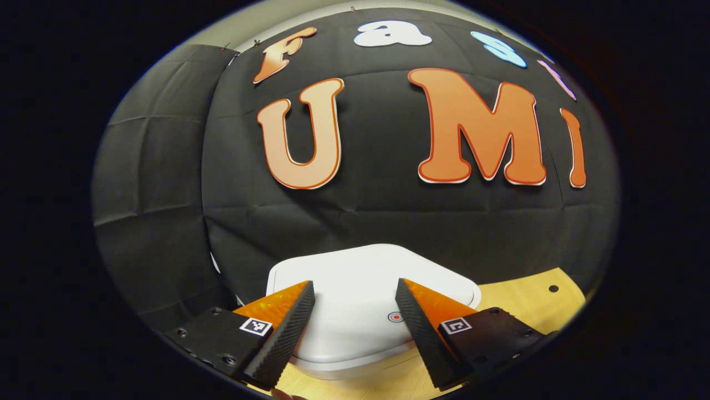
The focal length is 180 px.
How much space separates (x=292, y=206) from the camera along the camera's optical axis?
0.541m

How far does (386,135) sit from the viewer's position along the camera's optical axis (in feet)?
1.230

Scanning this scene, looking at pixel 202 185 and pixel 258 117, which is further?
pixel 202 185

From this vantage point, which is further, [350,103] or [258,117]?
[258,117]

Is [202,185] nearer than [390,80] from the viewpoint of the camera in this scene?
No

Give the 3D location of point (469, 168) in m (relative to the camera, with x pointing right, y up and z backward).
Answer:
(0.258, 0.090, -0.332)

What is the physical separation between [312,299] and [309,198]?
399mm

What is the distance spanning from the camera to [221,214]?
57.3 cm

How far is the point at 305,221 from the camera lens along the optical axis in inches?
21.44

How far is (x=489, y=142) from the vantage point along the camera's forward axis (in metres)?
0.291

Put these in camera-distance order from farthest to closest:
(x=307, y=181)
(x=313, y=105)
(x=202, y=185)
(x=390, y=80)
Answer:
(x=202, y=185), (x=307, y=181), (x=313, y=105), (x=390, y=80)

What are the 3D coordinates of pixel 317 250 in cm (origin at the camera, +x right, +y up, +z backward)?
(-12.8, -18.2, -58.0)

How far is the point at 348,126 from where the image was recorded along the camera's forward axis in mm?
396

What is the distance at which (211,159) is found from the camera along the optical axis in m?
0.522

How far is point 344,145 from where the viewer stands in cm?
41.6

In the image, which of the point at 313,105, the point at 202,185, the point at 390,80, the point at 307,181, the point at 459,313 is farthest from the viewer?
the point at 202,185

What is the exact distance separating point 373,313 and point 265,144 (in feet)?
1.911

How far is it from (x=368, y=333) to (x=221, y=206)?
72.5 centimetres

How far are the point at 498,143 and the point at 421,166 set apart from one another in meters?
0.206

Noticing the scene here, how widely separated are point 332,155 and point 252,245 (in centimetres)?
53.9

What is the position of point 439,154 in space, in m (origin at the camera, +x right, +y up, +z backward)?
(0.187, 0.123, -0.346)

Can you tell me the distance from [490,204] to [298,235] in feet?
1.912

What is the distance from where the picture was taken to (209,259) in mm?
552
